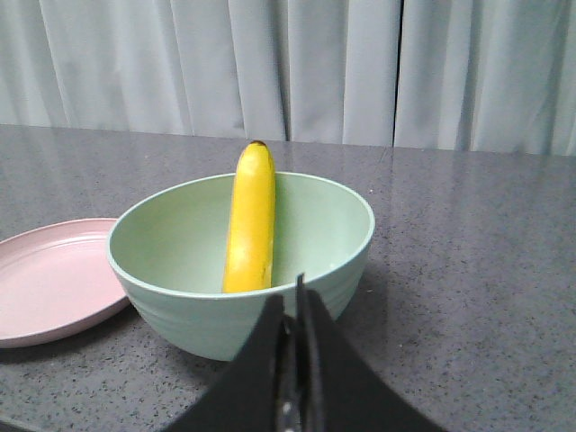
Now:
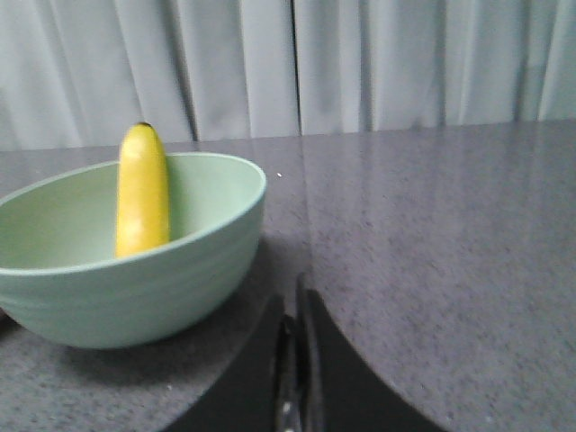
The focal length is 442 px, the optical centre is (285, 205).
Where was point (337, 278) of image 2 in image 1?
[429, 319]
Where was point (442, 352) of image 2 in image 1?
[536, 421]
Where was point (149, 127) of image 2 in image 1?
[264, 146]
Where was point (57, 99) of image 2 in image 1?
[165, 88]
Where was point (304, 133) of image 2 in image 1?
[397, 145]
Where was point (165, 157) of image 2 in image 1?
[275, 177]
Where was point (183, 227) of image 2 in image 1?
[284, 245]
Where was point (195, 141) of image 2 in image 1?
[287, 141]
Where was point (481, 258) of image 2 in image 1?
out of view
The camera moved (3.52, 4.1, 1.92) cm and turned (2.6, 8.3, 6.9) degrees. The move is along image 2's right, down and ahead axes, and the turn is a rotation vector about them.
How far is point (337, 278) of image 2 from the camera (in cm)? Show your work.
In image 1: (429, 319)
Lens distortion: small
Without the rotation = (429, 319) rotated by (-2.6, -8.3, -6.9) degrees = (376, 322)
Shift in y = 322 − 278 = 44 px
Pixels from centre = 322 − 205 = 117 px
Depth = (focal length × move down − pixels from centre × move ahead) ÷ shift = (442 × 4.1 − 117 × 1.92) ÷ 44 = (1812.2 − 224.64) ÷ 44 = 1587.56 ÷ 44 = 36.1 cm
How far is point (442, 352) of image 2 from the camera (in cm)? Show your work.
In image 1: (536, 421)
Lens distortion: small
Without the rotation = (536, 421) rotated by (-2.6, -8.3, -6.9) degrees = (485, 403)
Shift in y = 403 − 352 = 51 px
Pixels from centre = 403 − 205 = 198 px
Depth = (focal length × move down − pixels from centre × move ahead) ÷ shift = (442 × 4.1 − 198 × 1.92) ÷ 51 = (1812.2 − 380.16) ÷ 51 = 1432.04 ÷ 51 = 28.1 cm
